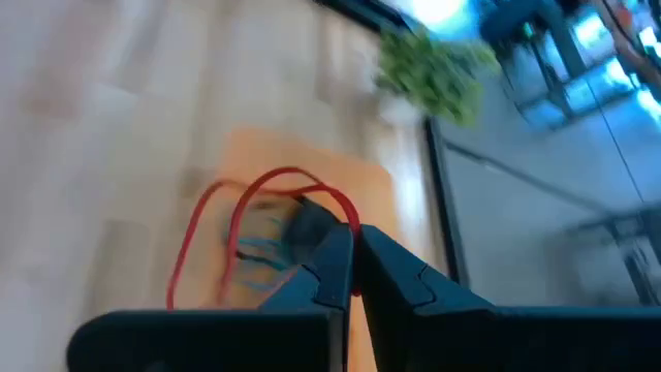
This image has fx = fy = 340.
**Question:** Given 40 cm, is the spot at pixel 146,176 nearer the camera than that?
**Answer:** Yes.

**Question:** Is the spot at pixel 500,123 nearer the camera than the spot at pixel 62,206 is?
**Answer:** No.

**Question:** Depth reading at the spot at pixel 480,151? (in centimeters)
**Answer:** 244 cm.

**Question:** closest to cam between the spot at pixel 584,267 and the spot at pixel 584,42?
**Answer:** The spot at pixel 584,267.

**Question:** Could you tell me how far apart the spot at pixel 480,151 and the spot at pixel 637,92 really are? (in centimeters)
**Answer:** 194 cm.

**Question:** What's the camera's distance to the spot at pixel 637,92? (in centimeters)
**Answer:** 306 cm.

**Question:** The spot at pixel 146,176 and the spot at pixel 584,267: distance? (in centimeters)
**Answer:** 315 cm.

